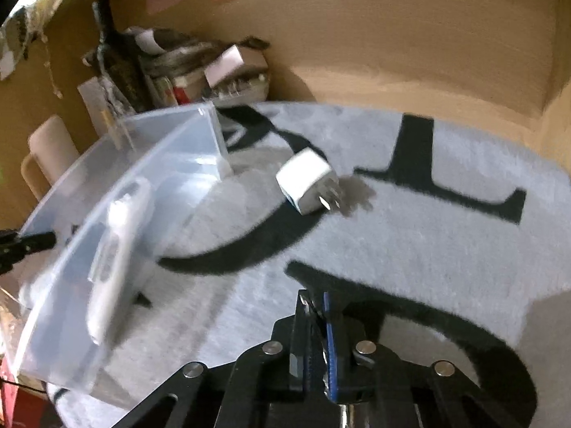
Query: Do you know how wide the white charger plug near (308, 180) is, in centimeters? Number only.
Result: 5.1
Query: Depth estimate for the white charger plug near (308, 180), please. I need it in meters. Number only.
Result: 0.176
